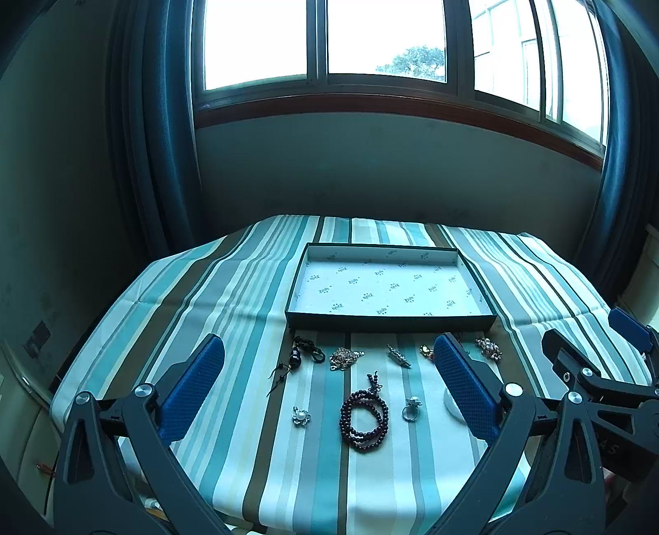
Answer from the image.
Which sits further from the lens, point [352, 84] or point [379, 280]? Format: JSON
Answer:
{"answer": "point [352, 84]"}
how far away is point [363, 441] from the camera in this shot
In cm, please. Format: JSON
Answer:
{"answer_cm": 22.3}
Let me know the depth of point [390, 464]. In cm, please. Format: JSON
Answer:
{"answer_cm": 20.0}
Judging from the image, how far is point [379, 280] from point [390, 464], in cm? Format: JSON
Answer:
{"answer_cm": 32.8}
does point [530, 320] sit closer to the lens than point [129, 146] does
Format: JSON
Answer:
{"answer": true}
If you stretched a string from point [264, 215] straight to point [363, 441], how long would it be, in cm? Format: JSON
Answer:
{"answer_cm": 94.3}
